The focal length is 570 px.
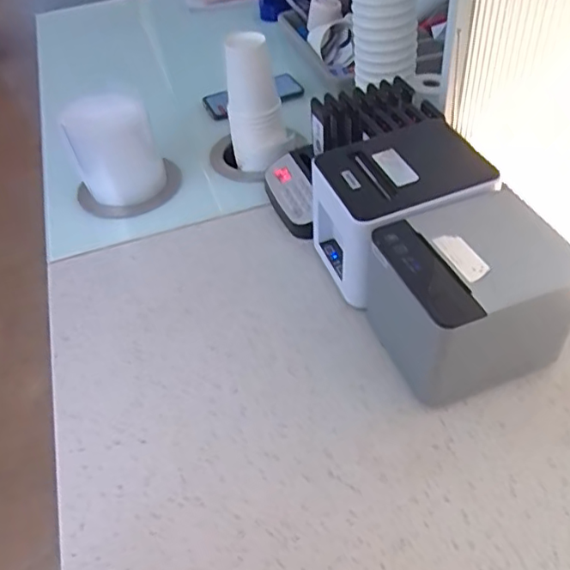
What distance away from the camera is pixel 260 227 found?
741 mm

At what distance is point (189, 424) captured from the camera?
1.731 ft

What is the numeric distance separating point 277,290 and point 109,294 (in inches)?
8.00

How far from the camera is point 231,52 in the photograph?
0.727 m

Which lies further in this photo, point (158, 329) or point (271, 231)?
point (271, 231)

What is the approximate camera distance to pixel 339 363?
569mm

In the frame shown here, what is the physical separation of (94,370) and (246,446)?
0.195 metres

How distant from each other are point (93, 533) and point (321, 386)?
0.238 m

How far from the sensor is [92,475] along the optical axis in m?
0.514

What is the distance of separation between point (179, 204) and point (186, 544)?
1.626 feet

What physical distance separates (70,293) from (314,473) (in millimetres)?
378

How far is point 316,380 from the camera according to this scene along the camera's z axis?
554 millimetres

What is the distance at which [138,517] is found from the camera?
48.5 cm

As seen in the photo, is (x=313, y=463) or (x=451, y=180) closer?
(x=313, y=463)

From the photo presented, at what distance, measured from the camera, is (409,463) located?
49.2 cm

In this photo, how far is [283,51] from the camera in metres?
1.129

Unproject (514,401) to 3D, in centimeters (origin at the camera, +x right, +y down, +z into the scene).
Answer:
(21.4, 10.8, 52.9)

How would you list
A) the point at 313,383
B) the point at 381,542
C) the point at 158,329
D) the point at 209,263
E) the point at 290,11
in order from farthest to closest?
the point at 290,11 → the point at 209,263 → the point at 158,329 → the point at 313,383 → the point at 381,542

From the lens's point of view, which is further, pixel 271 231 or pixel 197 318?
pixel 271 231

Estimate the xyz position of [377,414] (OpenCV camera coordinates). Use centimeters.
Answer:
(8.6, 12.0, 52.9)

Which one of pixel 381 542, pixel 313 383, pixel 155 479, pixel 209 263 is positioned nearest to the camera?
pixel 381 542

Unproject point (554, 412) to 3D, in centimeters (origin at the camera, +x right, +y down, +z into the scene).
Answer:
(24.6, 11.6, 51.8)

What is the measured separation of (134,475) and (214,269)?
0.870 ft
